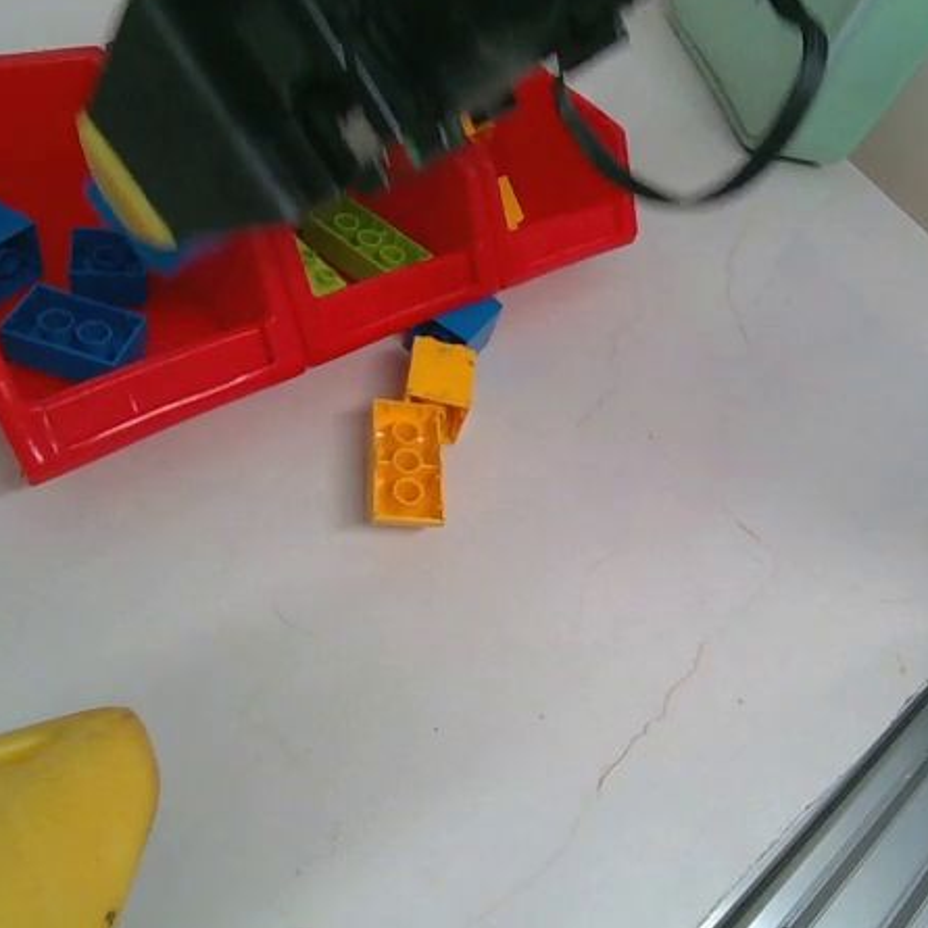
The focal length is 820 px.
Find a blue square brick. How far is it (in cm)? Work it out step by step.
Position in the image: (61, 334)
Edge pixels: (62, 375), (84, 299)
Size in the image = √((84 − 62)² + (375 − 299)²) = 79 px
Physical size ≈ 3.5 cm
Distance from the camera = focal length × physical size / size in the image = 820 × 3.5 / 79 = 36.3 cm
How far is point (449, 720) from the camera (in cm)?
33.0
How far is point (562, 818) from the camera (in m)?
0.323
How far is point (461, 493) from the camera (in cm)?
39.6
